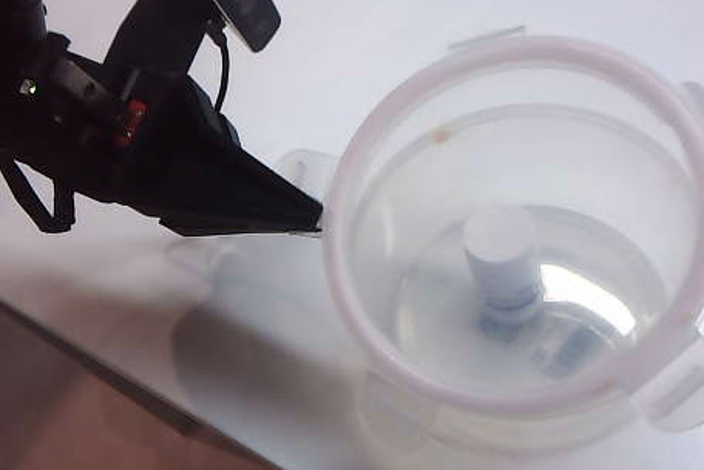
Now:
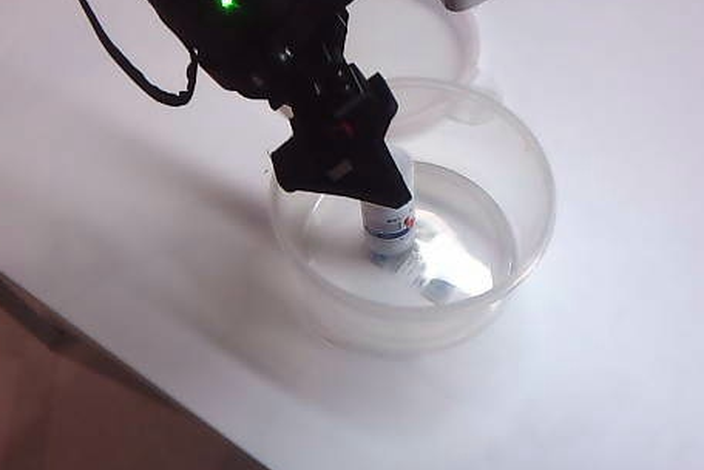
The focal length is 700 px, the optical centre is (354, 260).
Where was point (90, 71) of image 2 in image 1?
hidden
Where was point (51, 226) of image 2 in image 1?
[123, 291]
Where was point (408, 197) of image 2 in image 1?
moved
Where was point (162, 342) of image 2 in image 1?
[244, 395]
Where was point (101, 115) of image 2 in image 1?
hidden
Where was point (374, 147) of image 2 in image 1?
moved
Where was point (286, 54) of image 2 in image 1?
moved
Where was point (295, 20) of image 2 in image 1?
moved
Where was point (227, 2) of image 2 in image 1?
moved
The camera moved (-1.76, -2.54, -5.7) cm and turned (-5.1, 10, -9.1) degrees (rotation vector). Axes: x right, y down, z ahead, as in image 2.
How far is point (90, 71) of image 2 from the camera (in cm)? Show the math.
Match in image 1: hidden, so can't triangulate
Depth ~ 53.3 cm
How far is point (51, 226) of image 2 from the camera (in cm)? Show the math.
Match in image 1: (123, 291)
Lens distortion: small
With the camera's turn undone = (123, 291) rotated by (5.1, -10, 9.1) degrees = (-20, 179)
Disparity in x = -20 - 51 = -71 px
Pixels from centre = -20 - 354 = -374 px
Depth = (focal length * move right - pixels from centre * move ahead) / disparity = (700 * (-1.76) - (-374) * (-5.7)) / (-71) = (-1232 - 2131.8) / (-71) = -3363.8 / (-71) = 47.4 cm
